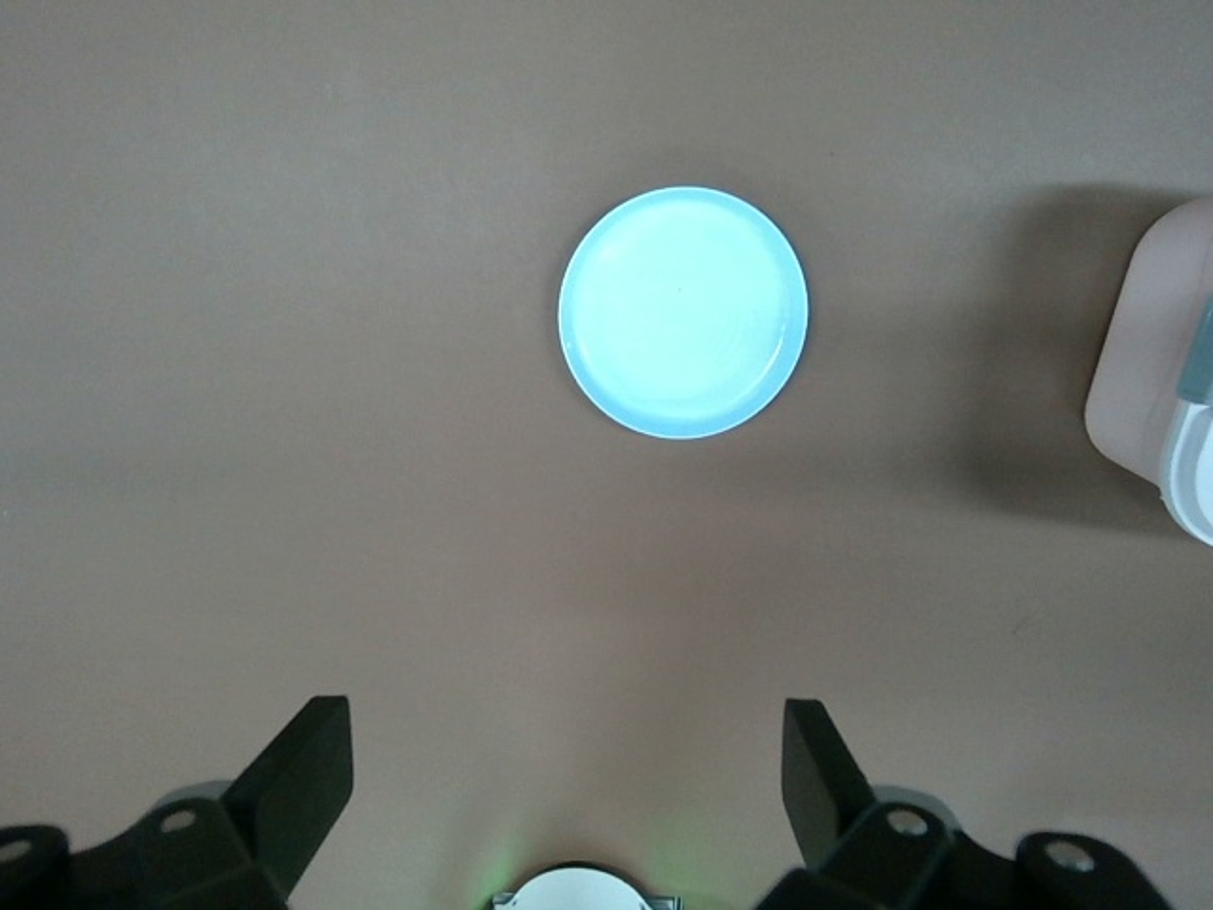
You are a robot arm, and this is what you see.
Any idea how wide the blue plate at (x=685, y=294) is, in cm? Around 19 cm
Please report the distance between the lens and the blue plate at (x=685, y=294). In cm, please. Around 55 cm
